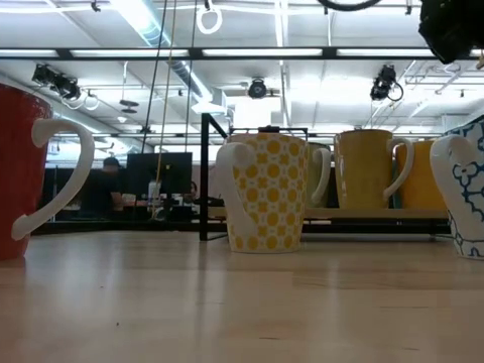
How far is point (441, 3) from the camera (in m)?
0.33
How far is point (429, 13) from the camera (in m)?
0.34
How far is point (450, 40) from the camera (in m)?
0.36
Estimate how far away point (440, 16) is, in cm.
33.2
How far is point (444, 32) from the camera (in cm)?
34.5
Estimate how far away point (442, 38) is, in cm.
35.1
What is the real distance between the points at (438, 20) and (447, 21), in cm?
1.1
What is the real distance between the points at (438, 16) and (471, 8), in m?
0.03
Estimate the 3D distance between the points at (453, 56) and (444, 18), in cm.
5.9
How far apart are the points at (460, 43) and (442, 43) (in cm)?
2.3
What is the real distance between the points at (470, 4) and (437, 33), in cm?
3.8
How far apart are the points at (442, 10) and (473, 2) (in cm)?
2.9
